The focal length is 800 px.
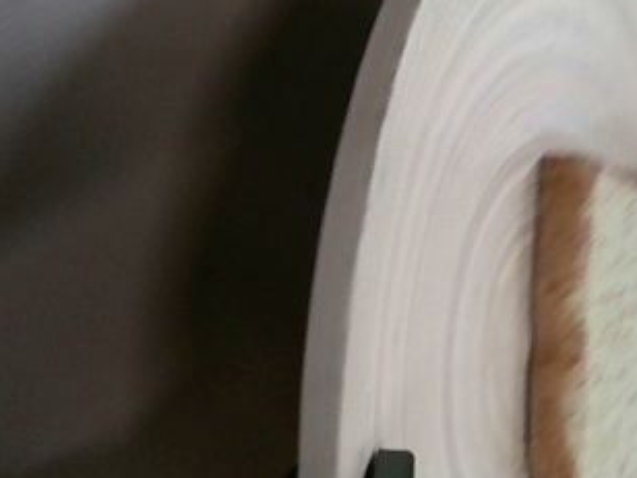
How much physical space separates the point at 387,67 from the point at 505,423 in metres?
0.126

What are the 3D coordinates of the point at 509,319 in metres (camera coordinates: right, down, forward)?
(0.054, 0.023, 0.224)

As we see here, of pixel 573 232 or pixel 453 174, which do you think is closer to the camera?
pixel 453 174

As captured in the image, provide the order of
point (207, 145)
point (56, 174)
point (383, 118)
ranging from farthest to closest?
point (207, 145) → point (56, 174) → point (383, 118)

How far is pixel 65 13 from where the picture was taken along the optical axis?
165 millimetres

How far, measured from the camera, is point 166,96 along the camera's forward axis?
0.182 metres

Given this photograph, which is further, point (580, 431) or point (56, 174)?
point (580, 431)

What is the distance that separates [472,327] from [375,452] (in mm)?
51

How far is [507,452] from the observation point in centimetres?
22.6

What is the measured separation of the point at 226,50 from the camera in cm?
19.3

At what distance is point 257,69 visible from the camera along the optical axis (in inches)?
7.88

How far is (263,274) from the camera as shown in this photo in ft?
0.666

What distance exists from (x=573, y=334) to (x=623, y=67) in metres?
0.093

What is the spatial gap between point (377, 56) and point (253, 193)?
2.63 inches

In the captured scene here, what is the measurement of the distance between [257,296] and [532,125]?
0.092 metres

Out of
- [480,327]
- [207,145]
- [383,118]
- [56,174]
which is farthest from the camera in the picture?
[480,327]

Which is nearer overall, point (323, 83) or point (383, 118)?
point (383, 118)

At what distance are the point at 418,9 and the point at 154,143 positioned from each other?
2.64 inches

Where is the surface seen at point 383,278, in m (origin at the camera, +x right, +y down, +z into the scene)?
(0.015, 0.009, 0.175)

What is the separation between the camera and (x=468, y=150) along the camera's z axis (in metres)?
0.201

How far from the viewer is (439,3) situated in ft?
0.543

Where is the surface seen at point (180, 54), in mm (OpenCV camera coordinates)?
(-31, -42, 184)

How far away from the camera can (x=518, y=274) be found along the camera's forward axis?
22.6 centimetres
